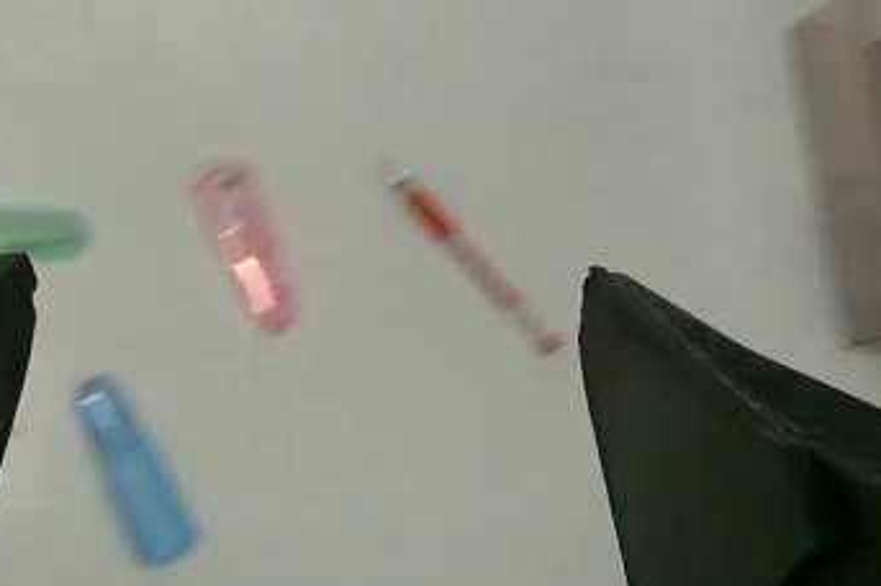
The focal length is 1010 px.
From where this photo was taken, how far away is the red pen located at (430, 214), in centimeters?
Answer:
around 54.0 cm
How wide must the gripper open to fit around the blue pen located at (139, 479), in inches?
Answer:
around 1.1 in
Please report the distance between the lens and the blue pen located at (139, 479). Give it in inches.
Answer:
around 17.1 in
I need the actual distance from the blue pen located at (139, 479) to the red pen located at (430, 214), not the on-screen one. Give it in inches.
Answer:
around 8.0 in
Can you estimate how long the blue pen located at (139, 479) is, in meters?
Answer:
around 0.085 m
